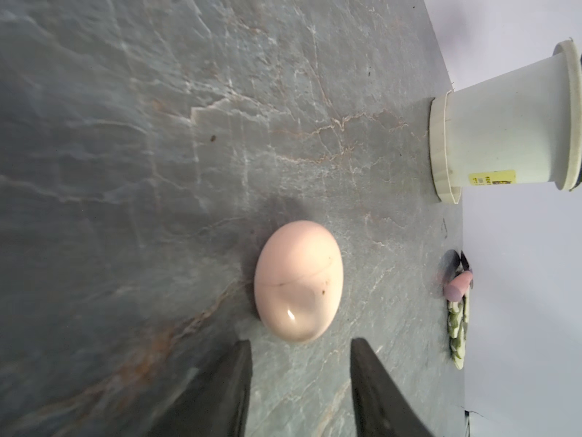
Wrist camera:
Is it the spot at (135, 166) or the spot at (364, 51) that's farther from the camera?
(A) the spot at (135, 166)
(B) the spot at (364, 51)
B
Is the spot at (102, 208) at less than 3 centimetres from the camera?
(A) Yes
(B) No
B
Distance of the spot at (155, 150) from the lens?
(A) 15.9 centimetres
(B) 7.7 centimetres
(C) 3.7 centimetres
B
